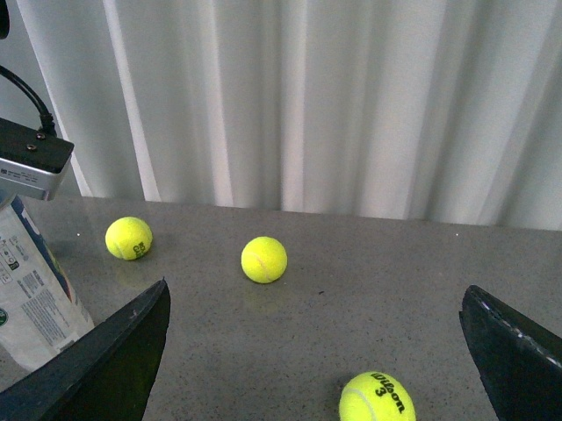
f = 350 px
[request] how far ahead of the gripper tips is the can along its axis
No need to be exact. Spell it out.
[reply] fifteen centimetres
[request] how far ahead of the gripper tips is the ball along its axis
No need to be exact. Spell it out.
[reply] eleven centimetres
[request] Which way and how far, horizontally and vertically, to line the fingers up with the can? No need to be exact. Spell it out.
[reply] twenty-three centimetres to the left, sixteen centimetres down
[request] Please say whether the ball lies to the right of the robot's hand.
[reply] yes
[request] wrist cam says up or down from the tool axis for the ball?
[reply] down
